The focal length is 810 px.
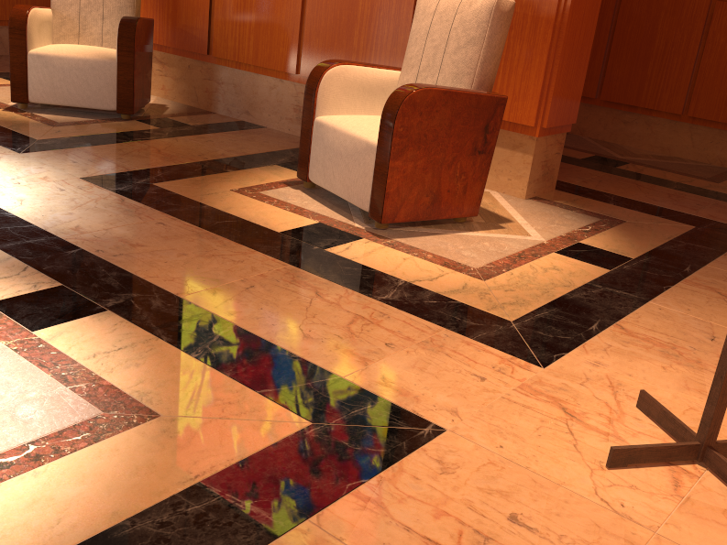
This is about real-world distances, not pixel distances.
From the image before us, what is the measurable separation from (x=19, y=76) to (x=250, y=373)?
3.48 metres

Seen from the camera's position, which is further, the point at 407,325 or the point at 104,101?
the point at 104,101

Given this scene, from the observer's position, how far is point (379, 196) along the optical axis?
3.30 meters

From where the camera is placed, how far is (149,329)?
2252mm

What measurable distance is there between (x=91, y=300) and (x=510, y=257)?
1629 mm

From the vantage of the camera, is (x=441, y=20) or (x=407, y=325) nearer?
(x=407, y=325)

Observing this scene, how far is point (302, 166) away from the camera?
3807mm

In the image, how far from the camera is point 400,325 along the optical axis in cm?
248

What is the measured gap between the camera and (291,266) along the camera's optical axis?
9.37ft

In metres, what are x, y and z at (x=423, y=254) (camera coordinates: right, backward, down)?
(0.23, -3.15, -0.07)

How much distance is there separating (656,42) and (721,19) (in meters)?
0.43

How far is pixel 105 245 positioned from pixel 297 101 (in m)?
2.37

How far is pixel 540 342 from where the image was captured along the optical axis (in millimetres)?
2493

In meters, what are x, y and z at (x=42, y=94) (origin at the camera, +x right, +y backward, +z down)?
(-1.92, -4.78, -1.06)

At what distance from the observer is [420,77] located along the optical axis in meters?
3.66

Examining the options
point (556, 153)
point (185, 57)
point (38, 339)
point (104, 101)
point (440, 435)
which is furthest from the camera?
point (185, 57)

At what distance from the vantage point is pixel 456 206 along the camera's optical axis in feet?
11.5

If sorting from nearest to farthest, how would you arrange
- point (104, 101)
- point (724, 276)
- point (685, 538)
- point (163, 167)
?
1. point (685, 538)
2. point (724, 276)
3. point (163, 167)
4. point (104, 101)

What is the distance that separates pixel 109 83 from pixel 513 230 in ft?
8.67

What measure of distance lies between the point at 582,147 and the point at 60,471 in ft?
15.8

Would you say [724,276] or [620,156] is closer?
[724,276]

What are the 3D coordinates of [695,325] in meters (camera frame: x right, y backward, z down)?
(1.11, -2.77, 0.18)

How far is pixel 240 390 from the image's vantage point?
1995 millimetres
